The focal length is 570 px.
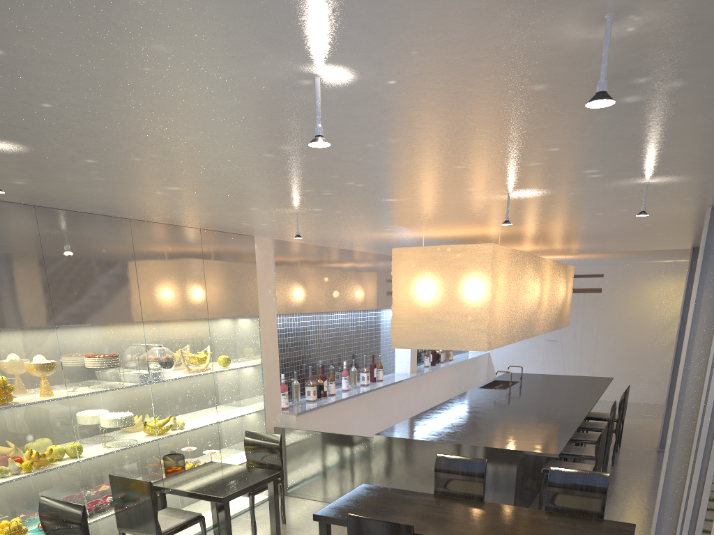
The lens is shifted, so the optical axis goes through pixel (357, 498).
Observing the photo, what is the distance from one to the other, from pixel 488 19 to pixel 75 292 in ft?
5.27

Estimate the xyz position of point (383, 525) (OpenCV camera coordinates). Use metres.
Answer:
(0.07, 0.07, 1.51)

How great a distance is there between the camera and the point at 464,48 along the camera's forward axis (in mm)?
636

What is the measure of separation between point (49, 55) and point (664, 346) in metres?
5.60

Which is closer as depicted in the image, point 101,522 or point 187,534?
point 101,522

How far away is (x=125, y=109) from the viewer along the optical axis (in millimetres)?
829

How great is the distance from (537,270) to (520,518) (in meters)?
1.86

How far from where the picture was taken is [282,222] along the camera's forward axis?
81.8 inches

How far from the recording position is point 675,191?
60.6 inches

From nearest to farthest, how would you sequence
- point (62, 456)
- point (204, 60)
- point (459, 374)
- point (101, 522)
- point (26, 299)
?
point (204, 60), point (26, 299), point (62, 456), point (101, 522), point (459, 374)

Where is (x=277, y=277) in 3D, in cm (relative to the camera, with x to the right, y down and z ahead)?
(-38, -105, 272)

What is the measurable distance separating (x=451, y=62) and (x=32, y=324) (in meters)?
1.48

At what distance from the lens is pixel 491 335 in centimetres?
243

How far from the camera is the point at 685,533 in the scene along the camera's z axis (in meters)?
2.09

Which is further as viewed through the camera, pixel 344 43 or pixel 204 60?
pixel 204 60

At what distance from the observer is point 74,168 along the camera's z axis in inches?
47.2

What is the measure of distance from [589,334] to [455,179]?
4622 mm

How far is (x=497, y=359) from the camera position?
5.91m

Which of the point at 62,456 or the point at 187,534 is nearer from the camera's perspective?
the point at 62,456

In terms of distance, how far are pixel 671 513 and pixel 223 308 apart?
196cm

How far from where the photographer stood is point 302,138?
39.0 inches

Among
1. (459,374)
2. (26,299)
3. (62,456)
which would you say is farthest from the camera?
(459,374)

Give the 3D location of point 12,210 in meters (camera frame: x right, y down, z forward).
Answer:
(-0.96, -0.80, 1.60)
